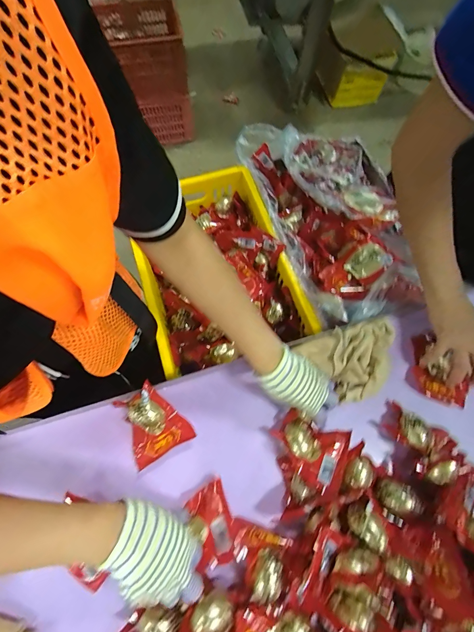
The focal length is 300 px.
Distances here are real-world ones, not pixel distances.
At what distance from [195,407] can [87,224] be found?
37.3 centimetres

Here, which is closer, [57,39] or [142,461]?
[57,39]

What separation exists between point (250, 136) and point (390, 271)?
1.472 feet

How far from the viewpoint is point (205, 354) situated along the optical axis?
622 mm

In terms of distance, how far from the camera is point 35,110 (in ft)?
0.50

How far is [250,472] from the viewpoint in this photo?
0.47m

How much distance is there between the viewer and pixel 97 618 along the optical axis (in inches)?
15.82

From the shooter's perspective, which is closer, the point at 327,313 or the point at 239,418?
the point at 239,418

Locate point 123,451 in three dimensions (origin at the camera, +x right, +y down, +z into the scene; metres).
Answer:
(-0.176, 0.211, 0.471)

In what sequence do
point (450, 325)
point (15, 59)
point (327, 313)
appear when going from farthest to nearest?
1. point (327, 313)
2. point (450, 325)
3. point (15, 59)

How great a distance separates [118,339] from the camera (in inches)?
17.97

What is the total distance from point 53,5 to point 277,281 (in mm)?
565

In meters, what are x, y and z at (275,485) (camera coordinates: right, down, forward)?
(0.059, 0.257, 0.458)

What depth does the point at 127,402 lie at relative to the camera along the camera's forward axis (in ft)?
1.52

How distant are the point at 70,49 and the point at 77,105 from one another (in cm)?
2.3

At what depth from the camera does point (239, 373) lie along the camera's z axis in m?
0.52

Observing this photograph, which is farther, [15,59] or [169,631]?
[169,631]

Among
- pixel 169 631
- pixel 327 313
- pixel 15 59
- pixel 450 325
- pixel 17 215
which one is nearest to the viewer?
pixel 15 59

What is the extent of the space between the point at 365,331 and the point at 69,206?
1.533 ft

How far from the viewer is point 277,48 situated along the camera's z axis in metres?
1.62

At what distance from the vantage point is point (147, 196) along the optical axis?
10.76 inches

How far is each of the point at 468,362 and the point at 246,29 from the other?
2.03 metres

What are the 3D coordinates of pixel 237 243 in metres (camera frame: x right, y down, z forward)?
(0.001, -0.157, 0.657)
